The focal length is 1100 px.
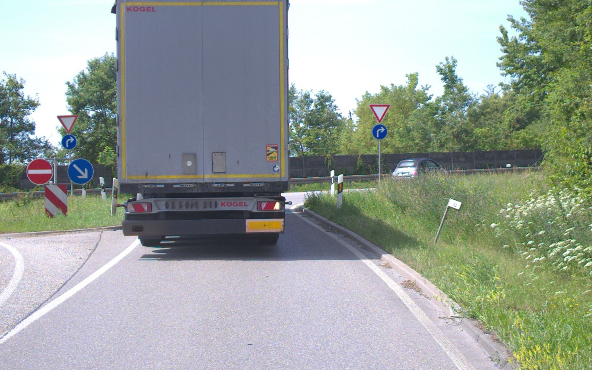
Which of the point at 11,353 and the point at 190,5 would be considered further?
the point at 190,5

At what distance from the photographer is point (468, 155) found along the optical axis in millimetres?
72107

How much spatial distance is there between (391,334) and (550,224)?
8.04 meters

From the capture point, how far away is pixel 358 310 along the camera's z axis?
1143 cm

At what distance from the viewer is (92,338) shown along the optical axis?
9.51 metres

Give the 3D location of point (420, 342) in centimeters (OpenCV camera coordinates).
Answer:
(107, 134, 942)

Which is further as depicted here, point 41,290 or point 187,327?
point 41,290

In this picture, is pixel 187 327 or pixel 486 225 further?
pixel 486 225

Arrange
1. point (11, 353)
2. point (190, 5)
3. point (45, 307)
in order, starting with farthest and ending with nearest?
point (190, 5), point (45, 307), point (11, 353)

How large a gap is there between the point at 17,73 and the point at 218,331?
200 ft

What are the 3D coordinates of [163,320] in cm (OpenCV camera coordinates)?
(-129, 130, 1067)

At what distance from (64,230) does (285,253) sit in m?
7.03

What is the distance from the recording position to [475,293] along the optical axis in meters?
11.4

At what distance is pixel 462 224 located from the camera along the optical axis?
2117cm

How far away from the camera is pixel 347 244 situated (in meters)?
19.2

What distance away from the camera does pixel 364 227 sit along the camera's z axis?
70.9 ft

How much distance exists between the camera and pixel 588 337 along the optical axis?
8.62m

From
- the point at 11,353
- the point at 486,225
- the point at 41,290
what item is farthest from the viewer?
the point at 486,225

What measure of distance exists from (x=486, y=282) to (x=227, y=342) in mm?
4099

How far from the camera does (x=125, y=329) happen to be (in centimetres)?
991

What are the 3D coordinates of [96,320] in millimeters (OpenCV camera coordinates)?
(-1919, 1295, 10558)

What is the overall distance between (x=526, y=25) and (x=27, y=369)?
3628 centimetres

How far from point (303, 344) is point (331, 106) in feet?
205
